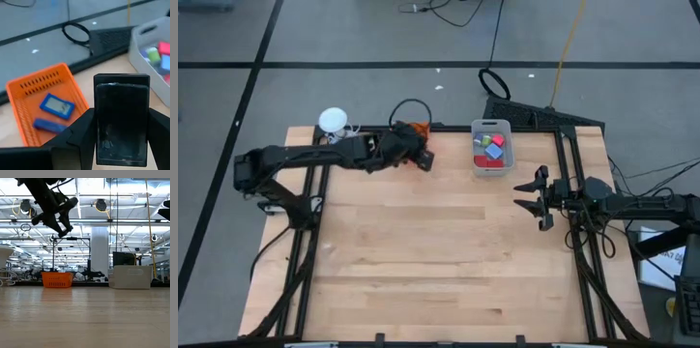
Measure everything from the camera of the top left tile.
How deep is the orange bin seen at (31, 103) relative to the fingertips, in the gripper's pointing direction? Around 18.7 cm
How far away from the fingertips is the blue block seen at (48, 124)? Around 20.4 cm
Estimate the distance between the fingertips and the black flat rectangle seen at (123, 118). Around 1.7 cm
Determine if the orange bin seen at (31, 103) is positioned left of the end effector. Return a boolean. True
